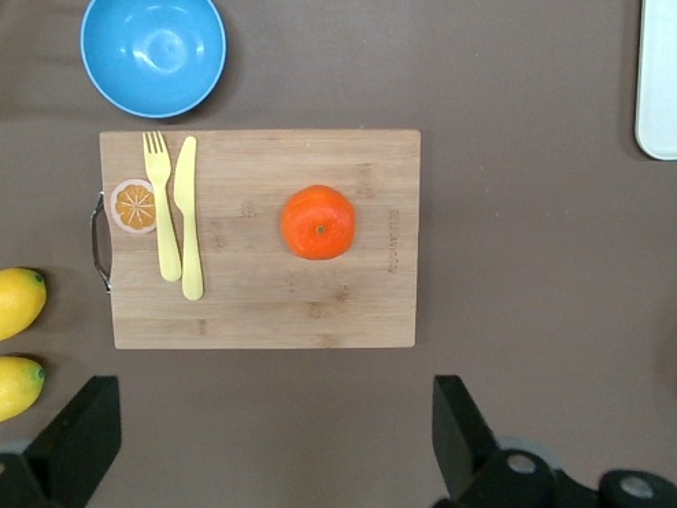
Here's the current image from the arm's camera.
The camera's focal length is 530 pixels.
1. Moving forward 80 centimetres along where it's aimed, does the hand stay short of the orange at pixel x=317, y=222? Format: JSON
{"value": false}
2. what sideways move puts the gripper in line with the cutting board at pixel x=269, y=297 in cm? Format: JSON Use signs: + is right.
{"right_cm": -3.5}
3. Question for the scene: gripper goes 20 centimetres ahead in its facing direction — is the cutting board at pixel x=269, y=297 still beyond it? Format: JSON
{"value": true}
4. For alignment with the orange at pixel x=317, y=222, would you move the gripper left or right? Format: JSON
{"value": "right"}
